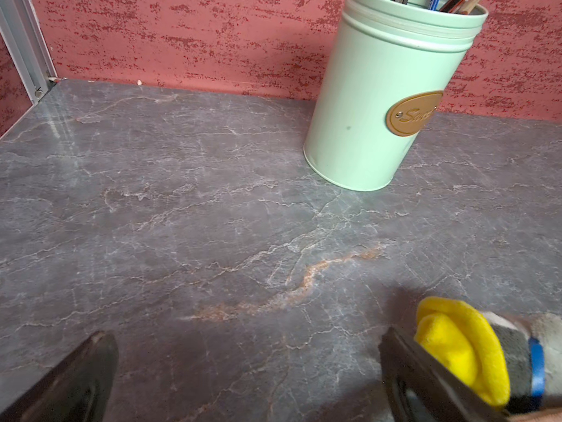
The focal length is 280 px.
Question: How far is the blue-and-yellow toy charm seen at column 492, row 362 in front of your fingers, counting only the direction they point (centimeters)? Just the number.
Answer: 2.5

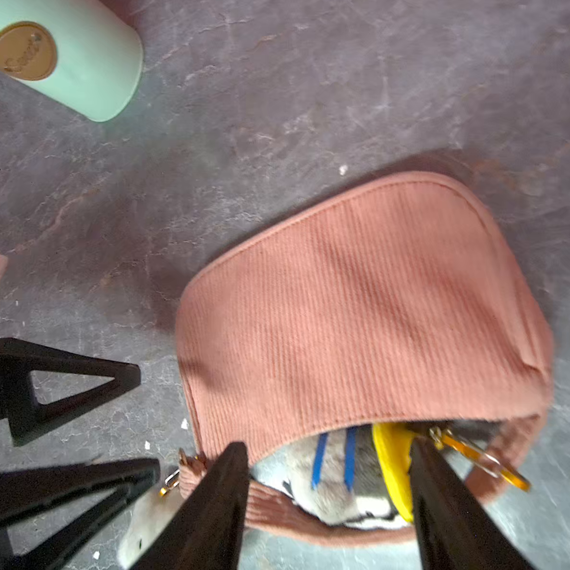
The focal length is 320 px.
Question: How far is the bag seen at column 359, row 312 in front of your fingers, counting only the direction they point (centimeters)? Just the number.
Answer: 10.7

